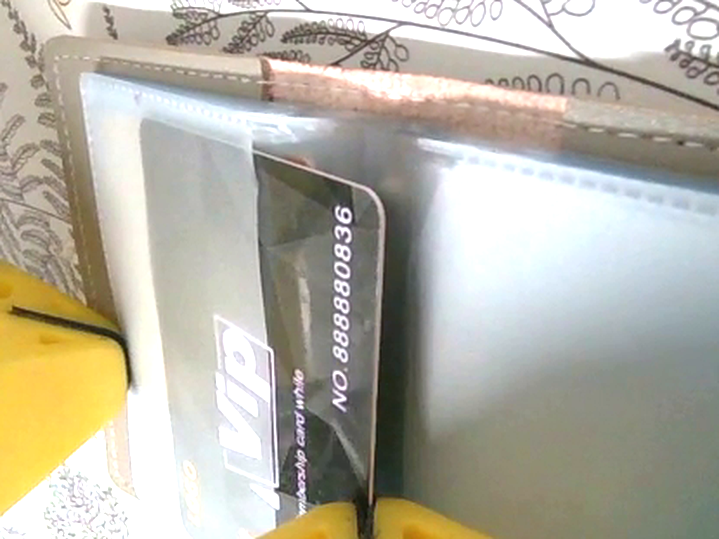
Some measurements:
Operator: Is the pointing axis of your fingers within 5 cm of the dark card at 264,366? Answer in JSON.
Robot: {"result": true}
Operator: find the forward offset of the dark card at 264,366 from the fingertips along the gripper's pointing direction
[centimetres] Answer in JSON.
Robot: {"result_cm": 1.6}
